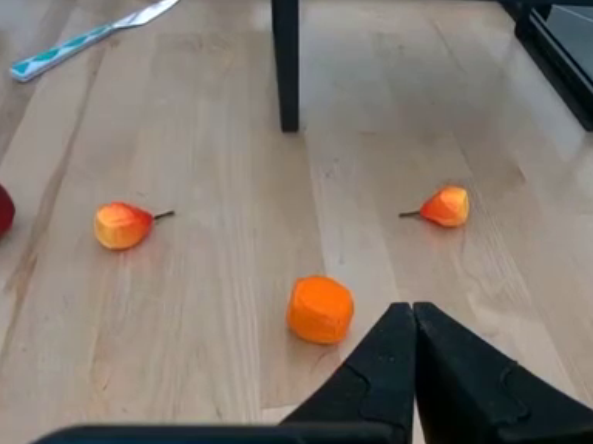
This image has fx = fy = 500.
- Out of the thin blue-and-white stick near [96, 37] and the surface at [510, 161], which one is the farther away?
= thin blue-and-white stick near [96, 37]
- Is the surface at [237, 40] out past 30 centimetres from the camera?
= yep
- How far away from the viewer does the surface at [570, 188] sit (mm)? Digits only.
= 412
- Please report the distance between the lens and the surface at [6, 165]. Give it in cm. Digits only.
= 41.0
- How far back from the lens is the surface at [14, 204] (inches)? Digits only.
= 14.1
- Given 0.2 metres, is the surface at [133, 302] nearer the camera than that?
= nope
